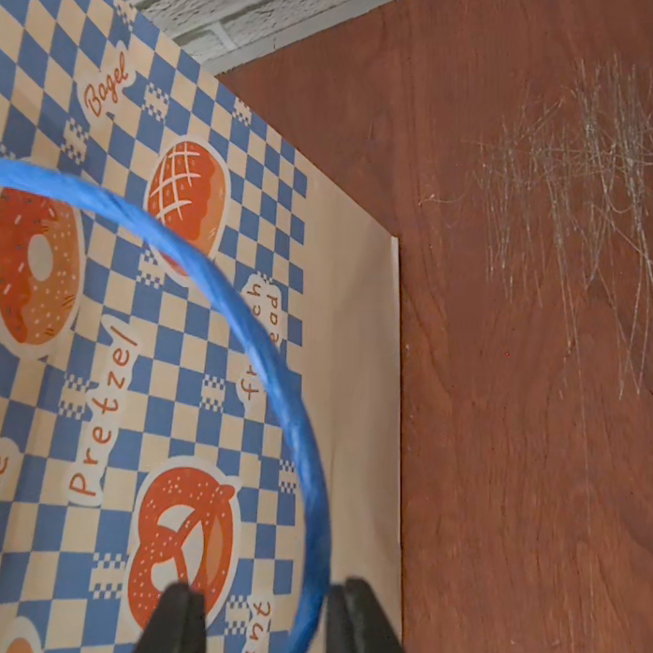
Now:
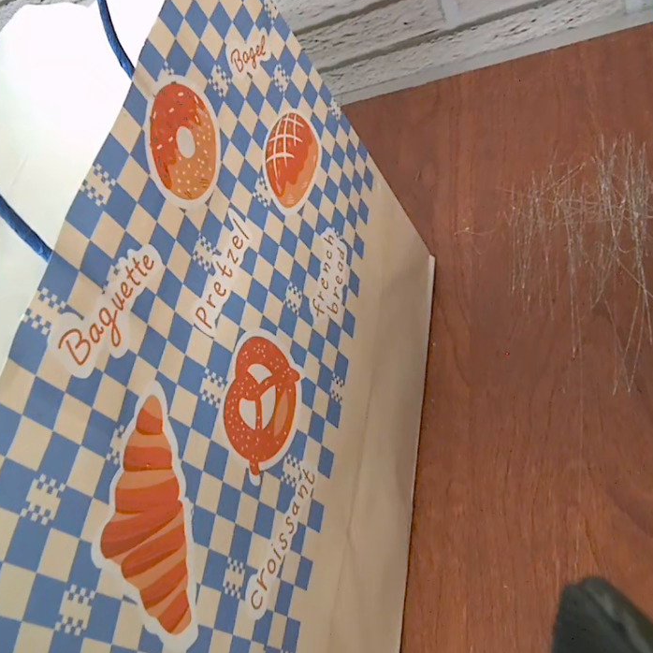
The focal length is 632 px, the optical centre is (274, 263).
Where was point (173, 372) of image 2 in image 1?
[44, 588]
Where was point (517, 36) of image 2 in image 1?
out of view
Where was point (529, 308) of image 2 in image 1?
[513, 294]
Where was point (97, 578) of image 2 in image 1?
out of view
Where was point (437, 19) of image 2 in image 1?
out of view
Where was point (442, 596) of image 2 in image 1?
out of view
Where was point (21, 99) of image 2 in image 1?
out of view
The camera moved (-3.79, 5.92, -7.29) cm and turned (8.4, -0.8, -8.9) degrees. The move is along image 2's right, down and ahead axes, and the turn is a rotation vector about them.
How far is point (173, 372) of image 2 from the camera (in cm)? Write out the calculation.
Match in image 1: (44, 588)
Lens distortion: small, but non-square pixels can throw off triangulation
Depth ≈ 23.3 cm
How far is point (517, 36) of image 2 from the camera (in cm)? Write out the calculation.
Match in image 1: out of view, so can't triangulate
Depth ≈ 56.5 cm
